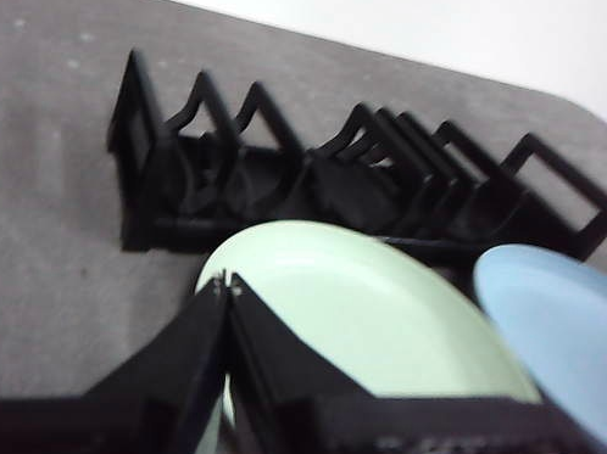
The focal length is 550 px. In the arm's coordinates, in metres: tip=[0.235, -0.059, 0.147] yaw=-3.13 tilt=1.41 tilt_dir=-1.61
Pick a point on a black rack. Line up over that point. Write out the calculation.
Black rack: pixel (385, 179)
Where the gripper would land: below the image
Gap right in the image ≈ 0.154 m
Gap up in the image ≈ 0.275 m
Image right, in the arm's axes = (cos(yaw), sin(yaw)) = (cos(-3.13), sin(-3.13)) = (-1.000, -0.012)
Image up, in the arm's axes = (-sin(yaw), cos(yaw)) = (0.012, -1.000)
Move = gap right × image right + gap up × image up = 0.154 × (-1.000, -0.012) + 0.275 × (0.012, -1.000) = (-0.151, -0.277) m
Target = tip + move = (0.235, -0.059) + (-0.151, -0.277) = (0.084, -0.336) m
Length of the move = √((-0.151)² + (-0.277)²) = 0.315 m
Lined up to begin with (within 0.02 m)? 0.315 ≥ 0.02, so no
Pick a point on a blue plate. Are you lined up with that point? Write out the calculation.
Blue plate: pixel (546, 300)
Where the gripper would land: below the image
Gap right in the image ≈ 0.306 m
Gap up in the image ≈ 0.239 m
Image right, in the arm's axes = (cos(yaw), sin(yaw)) = (cos(-3.13), sin(-3.13)) = (-1.000, -0.012)
Image up, in the arm's axes = (-sin(yaw), cos(yaw)) = (0.012, -1.000)
Move = gap right × image right + gap up × image up = 0.306 × (-1.000, -0.012) + 0.239 × (0.012, -1.000) = (-0.303, -0.243) m
Target = tip + move = (0.235, -0.059) + (-0.303, -0.243) = (-0.068, -0.302) m
Length of the move = √((-0.303)² + (-0.243)²) = 0.388 m
Lined up (within 0.02 m)? 0.388 ≥ 0.02, so no
